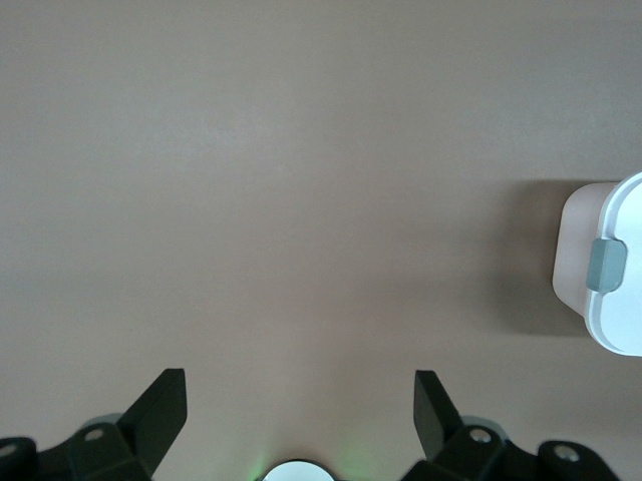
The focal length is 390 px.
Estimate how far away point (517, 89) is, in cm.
58.1
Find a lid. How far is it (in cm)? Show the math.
Location: (614, 280)
Edge pixels: (613, 188), (613, 351)
Apparent size = 351 - 188 = 163 px
Real size: about 20.6 cm
Depth = focal length * real size / apparent size = 390 * 20.6 / 163 = 49.3 cm
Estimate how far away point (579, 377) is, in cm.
65.8
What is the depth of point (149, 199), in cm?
62.9
